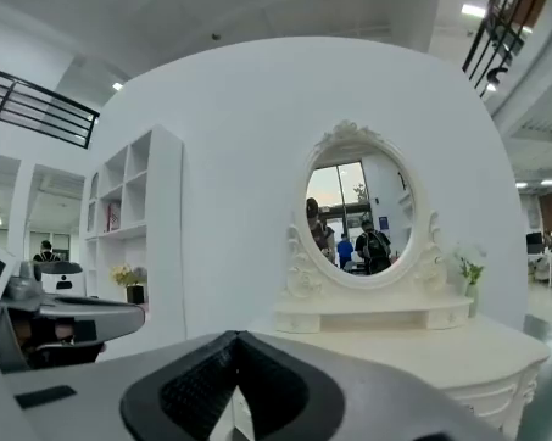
Q1. How far off is pixel (x=272, y=111) from pixel (x=272, y=238)?
[A] 71 cm
[B] 127 cm
A1. A

Q2. Please report the distance between the lens and pixel (x=163, y=162).
[A] 169 cm
[B] 97 cm
[C] 56 cm
A2. B

Q3. Based on this photo, what's the distance between pixel (x=163, y=162) and pixel (x=261, y=189)?
[A] 17 cm
[B] 33 cm
[C] 9 cm
[D] 64 cm
A3. D

Q4. Now find how far pixel (x=321, y=160) is from pixel (x=338, y=211).
[A] 183 cm
[B] 47 cm
[C] 93 cm
[D] 24 cm
A4. D

Q5. Where along the depth axis is pixel (x=338, y=211), counting from the camera?
[A] 81 cm
[B] 177 cm
A5. A

Q6. Depth estimate for pixel (x=107, y=246), please.
[A] 366 cm
[B] 103 cm
[C] 688 cm
[D] 194 cm
A6. B

Q7. Which is at a greater distance from the camera, pixel (x=272, y=111) or pixel (x=321, y=160)?
[A] pixel (x=272, y=111)
[B] pixel (x=321, y=160)
A7. A

Q8. What's the z-distance of pixel (x=272, y=238) from the camera?
[A] 44 cm
[B] 22 cm
[C] 86 cm
A8. C

